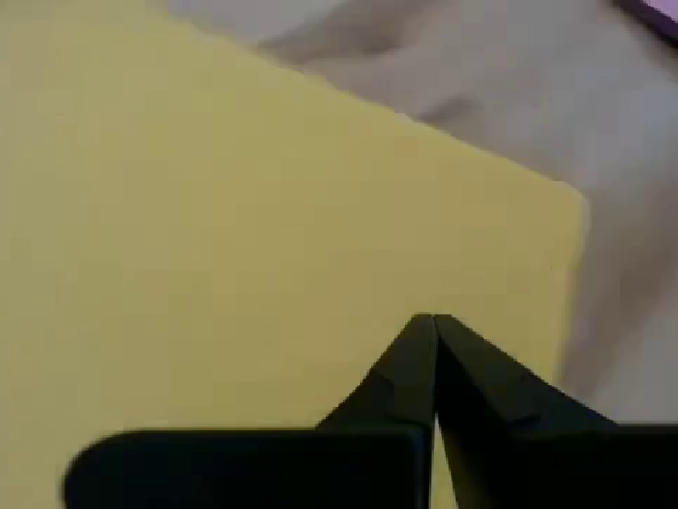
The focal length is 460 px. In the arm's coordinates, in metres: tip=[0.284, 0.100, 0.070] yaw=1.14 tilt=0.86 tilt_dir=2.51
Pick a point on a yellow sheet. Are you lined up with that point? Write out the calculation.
Yellow sheet: at (211, 221)
Going straight down, the gripper lands at: (380, 401)
Offset right in the picture ≈ -0.073 m
Offset up in the picture ≈ 0.068 m
Picture right, in the arm's axes = (cos(yaw), sin(yaw)) = (cos(1.14), sin(1.14)) = (0.418, 0.909)
Picture up, in the arm's axes = (-sin(yaw), cos(yaw)) = (-0.909, 0.418)
Move = offset right * picture right + offset up * picture up = -0.073 * (0.418, 0.909) + 0.068 * (-0.909, 0.418) = (-0.092, -0.038) m
Target = tip + move = (0.284, 0.100) + (-0.092, -0.038) = (0.192, 0.062) m
Distance to move = sqrt((-0.092)^2 + (-0.038)^2) = 0.100 m
Lined up (within 0.02 m)? 0.100 >= 0.02, so no
